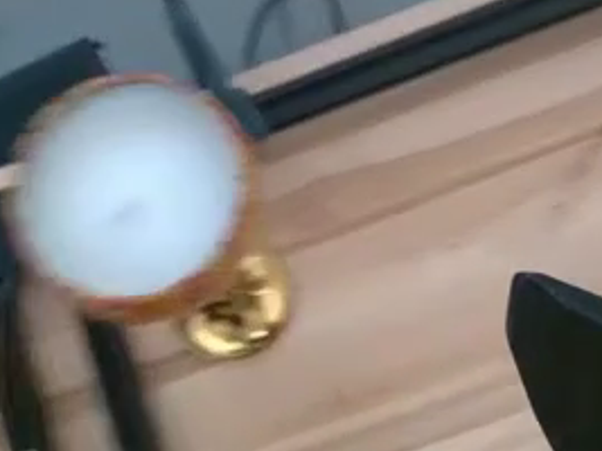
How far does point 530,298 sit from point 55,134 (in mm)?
127

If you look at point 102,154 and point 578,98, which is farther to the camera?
point 578,98

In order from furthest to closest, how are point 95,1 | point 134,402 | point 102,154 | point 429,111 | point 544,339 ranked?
point 95,1, point 429,111, point 134,402, point 102,154, point 544,339

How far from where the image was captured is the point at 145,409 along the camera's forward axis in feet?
1.253

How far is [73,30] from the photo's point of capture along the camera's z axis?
136.1cm

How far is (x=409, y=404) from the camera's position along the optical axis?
1.258 ft

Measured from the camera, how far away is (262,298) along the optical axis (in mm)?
386

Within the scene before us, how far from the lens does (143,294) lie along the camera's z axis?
0.553ft

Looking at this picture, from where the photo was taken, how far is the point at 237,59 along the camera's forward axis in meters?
1.338

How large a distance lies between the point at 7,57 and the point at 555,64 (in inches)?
47.18

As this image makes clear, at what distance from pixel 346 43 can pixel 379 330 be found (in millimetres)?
163

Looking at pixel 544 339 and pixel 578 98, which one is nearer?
pixel 544 339

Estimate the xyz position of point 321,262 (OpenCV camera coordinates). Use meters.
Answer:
(0.009, 0.020, 0.399)

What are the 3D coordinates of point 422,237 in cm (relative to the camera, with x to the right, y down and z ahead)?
(6.3, 0.6, 40.1)

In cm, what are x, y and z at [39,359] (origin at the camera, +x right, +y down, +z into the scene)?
(-14.3, 7.3, 38.8)

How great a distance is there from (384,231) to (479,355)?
0.078 metres

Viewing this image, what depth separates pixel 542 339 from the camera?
104 millimetres

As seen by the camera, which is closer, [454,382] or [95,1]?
[454,382]

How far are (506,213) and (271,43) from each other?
1.009 metres

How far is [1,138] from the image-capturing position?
2.550 ft

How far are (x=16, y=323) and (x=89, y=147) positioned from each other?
0.243 meters

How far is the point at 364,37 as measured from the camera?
426mm

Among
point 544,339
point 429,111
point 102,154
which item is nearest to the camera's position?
point 544,339
